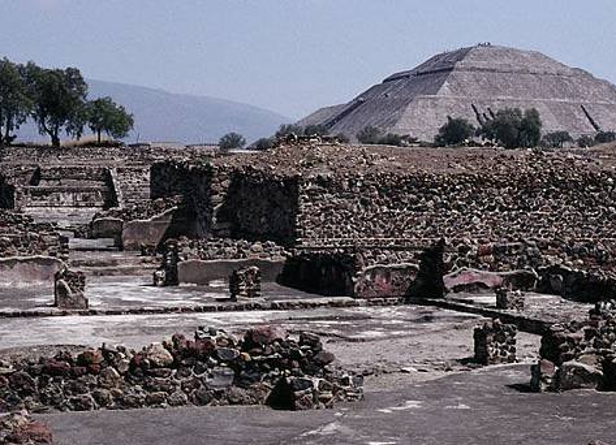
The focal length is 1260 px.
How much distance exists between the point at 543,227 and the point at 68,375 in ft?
79.6

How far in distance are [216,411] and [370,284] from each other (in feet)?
36.5

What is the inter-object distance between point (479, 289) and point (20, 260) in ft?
27.1

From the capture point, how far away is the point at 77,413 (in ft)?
36.0

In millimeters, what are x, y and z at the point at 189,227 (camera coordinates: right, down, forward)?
(-3216, 124, 34271)

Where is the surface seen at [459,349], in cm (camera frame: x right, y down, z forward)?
(199, 167, 1657)

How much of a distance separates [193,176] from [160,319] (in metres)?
16.7

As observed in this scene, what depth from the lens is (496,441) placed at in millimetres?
9374

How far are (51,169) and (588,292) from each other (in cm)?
3463

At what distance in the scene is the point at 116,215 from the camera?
35.8 m

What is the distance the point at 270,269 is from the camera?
79.0 ft

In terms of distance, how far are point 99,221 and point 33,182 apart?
55.1 ft

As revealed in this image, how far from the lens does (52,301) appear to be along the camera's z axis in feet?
67.4

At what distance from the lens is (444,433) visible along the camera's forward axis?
9.73 m

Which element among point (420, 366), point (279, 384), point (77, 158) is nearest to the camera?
point (279, 384)

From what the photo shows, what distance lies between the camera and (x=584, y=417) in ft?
34.5

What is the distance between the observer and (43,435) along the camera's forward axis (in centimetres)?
816

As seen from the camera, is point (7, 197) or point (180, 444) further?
point (7, 197)

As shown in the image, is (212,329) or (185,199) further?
(185,199)

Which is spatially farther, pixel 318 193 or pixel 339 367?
pixel 318 193

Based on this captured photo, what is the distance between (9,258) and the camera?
2263cm

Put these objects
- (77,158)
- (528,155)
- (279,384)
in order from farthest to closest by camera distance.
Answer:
(77,158), (528,155), (279,384)

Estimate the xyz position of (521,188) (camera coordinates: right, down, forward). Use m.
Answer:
(5.75, -0.93, 33.85)
